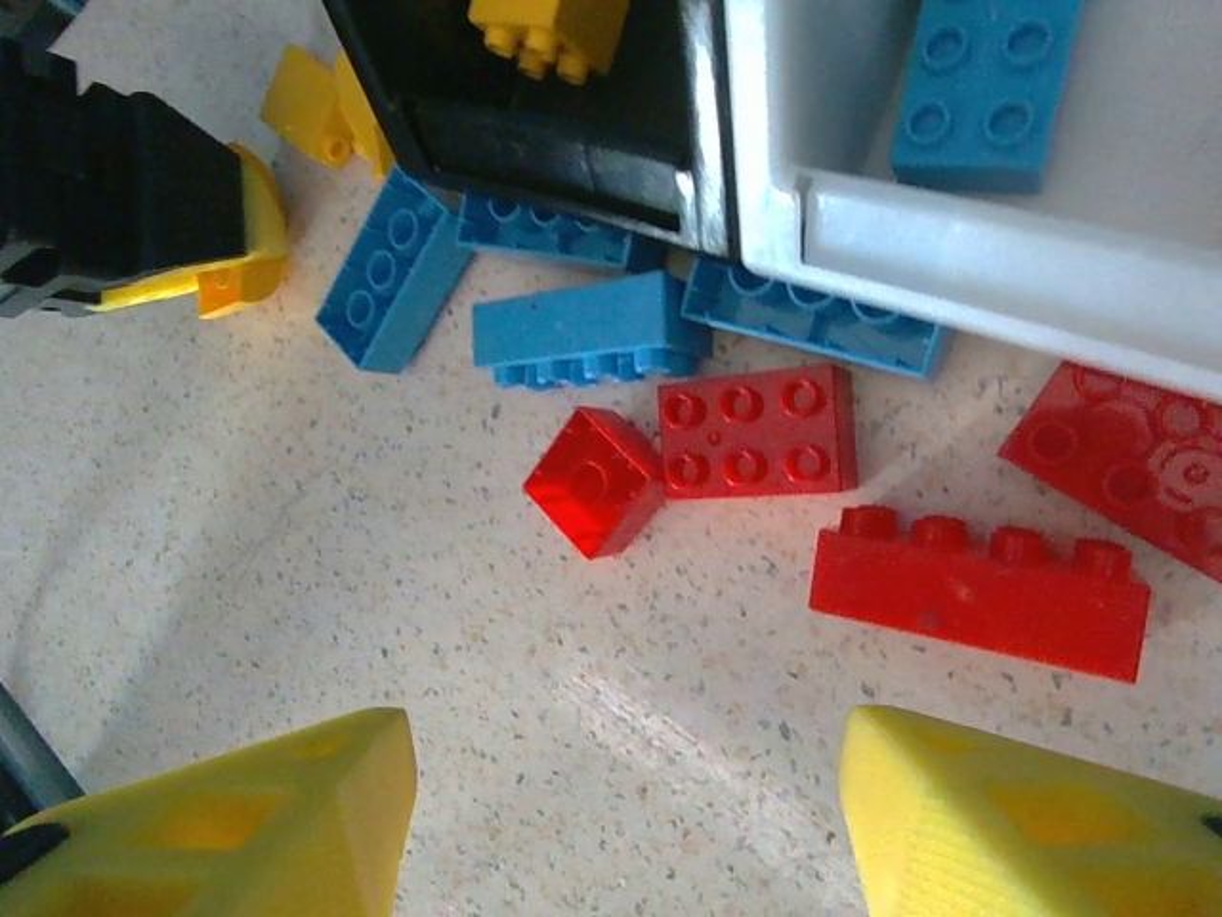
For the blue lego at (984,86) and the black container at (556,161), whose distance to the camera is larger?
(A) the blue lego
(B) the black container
B
